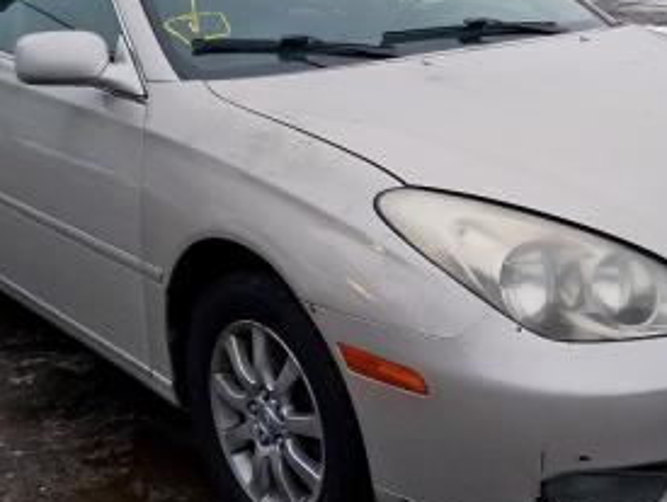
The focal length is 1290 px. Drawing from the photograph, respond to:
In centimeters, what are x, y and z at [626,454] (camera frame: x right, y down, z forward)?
(56, 39, 242)

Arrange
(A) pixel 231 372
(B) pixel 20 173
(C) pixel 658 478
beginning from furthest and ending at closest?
(B) pixel 20 173
(A) pixel 231 372
(C) pixel 658 478

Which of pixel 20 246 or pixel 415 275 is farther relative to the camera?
pixel 20 246

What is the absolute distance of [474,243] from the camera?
257 centimetres

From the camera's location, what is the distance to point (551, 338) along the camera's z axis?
8.07 ft

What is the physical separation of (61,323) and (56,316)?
3 cm

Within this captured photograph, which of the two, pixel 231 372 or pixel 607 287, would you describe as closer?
pixel 607 287

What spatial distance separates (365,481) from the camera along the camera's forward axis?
9.15 feet

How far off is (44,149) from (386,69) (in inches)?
42.4

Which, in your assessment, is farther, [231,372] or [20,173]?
[20,173]

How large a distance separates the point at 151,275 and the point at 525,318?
120 cm

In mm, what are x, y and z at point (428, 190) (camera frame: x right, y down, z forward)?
(198, -126, 2670)

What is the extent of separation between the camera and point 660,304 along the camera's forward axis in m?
2.49

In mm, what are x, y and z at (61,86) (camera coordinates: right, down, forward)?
(-749, -457, 3605)

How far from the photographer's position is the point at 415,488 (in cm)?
264

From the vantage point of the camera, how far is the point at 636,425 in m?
2.39

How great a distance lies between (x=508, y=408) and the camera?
2.43m

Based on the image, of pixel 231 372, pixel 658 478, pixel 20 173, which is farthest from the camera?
pixel 20 173

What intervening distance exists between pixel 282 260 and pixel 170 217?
506 mm

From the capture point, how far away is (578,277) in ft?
8.24

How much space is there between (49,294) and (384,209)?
65.3 inches

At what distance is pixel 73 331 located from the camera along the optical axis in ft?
12.8

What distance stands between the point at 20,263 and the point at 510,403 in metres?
2.17
